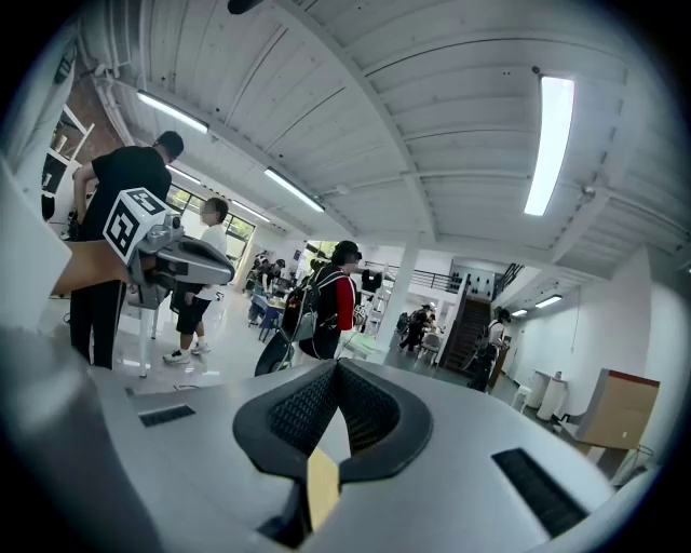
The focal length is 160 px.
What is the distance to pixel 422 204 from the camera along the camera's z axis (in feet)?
6.21

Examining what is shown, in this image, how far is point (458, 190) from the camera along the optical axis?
158.9 centimetres

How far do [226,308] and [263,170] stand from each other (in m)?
2.94

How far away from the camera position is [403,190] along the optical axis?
2.00 metres

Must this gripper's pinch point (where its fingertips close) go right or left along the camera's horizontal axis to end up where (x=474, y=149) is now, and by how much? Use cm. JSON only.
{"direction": "right", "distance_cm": 122.3}

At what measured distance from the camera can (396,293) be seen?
278.7 centimetres

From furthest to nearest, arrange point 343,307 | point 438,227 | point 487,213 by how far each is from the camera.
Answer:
point 438,227, point 487,213, point 343,307

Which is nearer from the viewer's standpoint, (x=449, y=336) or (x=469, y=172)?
(x=469, y=172)

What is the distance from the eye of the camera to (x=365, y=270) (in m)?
2.73

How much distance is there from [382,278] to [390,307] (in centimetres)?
56.9

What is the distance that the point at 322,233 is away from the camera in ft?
14.60

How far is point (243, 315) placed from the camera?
3.26 m

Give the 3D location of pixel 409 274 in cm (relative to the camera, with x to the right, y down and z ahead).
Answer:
(117.7, -6.4, 276.0)

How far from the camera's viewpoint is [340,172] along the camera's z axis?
209.1 centimetres

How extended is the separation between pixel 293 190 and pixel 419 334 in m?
4.04

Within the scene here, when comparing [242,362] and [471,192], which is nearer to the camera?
[471,192]

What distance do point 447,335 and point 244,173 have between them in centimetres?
583.5

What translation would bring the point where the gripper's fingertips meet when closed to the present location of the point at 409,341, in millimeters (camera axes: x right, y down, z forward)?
(1674, 1527, 3663)

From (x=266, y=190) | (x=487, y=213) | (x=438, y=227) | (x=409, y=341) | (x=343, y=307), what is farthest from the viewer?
(x=409, y=341)

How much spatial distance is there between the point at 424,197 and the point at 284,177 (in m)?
1.97

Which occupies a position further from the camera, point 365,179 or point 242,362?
point 365,179

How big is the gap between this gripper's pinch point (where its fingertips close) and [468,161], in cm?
205.0

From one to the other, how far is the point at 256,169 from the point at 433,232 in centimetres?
333.9

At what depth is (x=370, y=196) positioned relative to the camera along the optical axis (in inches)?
93.83

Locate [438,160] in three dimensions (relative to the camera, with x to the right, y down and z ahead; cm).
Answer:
(100.4, -123.7, 134.7)

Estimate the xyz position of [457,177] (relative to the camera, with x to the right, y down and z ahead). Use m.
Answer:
(1.269, -1.121, 1.428)

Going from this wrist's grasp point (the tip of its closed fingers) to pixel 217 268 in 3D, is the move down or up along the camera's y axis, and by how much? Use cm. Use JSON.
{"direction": "up", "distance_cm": 6.6}
